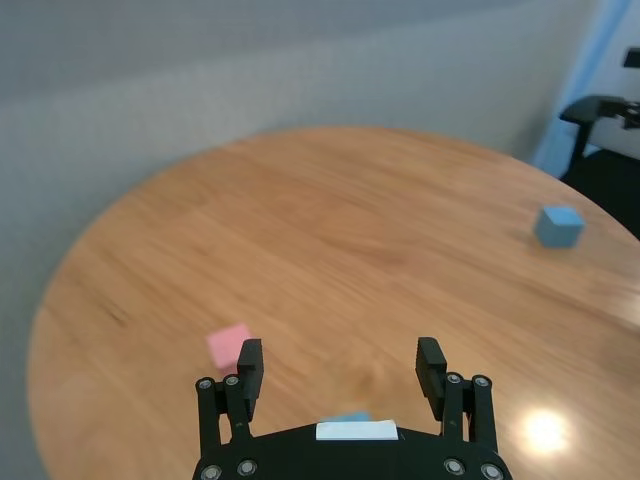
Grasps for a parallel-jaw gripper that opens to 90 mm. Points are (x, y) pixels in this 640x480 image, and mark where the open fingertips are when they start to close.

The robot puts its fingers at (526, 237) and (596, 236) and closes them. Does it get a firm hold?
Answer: Yes

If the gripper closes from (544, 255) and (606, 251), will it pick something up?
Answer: No

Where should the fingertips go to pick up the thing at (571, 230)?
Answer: [[522, 219], [592, 240]]

